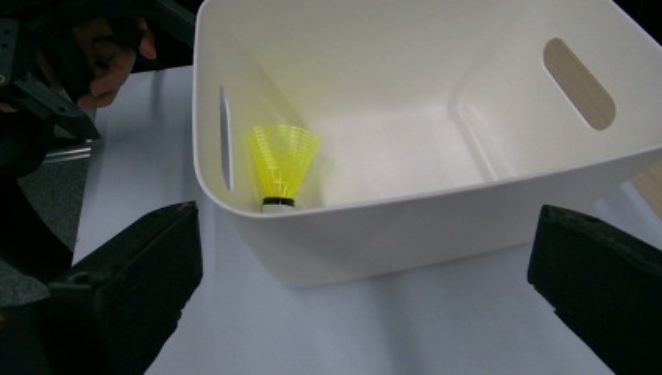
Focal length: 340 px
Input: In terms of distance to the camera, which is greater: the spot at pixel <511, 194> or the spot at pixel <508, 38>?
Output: the spot at pixel <508, 38>
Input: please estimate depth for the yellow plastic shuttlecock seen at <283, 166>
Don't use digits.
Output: twenty-eight centimetres
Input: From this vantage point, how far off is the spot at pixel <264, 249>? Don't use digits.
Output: eighteen centimetres
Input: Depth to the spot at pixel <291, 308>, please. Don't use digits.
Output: twenty-six centimetres
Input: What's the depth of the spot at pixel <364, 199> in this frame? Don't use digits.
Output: thirty-one centimetres
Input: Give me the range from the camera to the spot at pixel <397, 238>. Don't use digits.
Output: nineteen centimetres
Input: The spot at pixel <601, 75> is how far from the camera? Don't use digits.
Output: twenty-two centimetres
